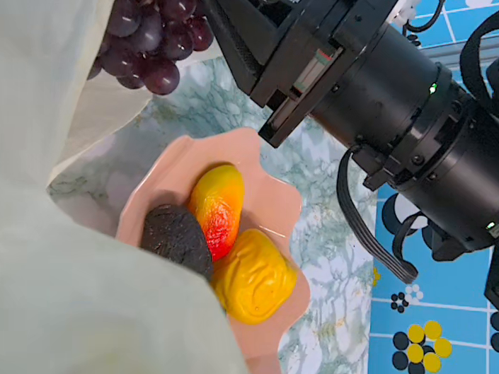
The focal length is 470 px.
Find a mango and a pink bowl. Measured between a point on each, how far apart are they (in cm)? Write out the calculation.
Mango: pixel (218, 194), depth ≈ 40.7 cm
Pink bowl: pixel (190, 156), depth ≈ 39.2 cm
Difference in the image plane ≈ 3.8 cm
Depth difference = 40.7 - 39.2 = 1.5 cm
Distance = √(difference in the image plane² + depth difference²) = √(3.8² + 1.5²) = 4.1 cm
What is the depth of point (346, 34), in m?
0.173
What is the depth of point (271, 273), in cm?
42.6
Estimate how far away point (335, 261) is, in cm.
69.4
